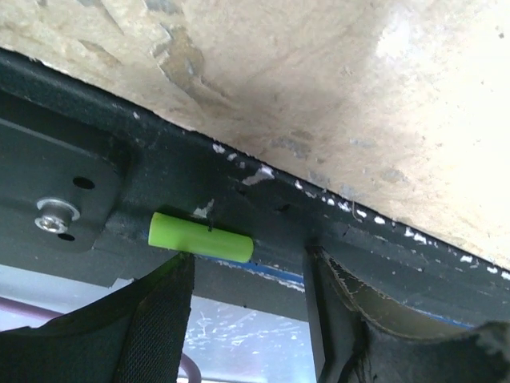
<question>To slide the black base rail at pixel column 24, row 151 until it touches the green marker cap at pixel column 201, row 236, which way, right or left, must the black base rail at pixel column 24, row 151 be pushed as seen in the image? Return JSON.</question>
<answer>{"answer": "right"}</answer>
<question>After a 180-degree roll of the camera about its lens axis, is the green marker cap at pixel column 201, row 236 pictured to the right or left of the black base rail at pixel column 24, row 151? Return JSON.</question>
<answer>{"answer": "left"}</answer>
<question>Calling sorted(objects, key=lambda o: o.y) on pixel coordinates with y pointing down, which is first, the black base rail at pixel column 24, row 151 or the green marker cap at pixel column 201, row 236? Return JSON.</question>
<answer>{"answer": "the black base rail"}</answer>
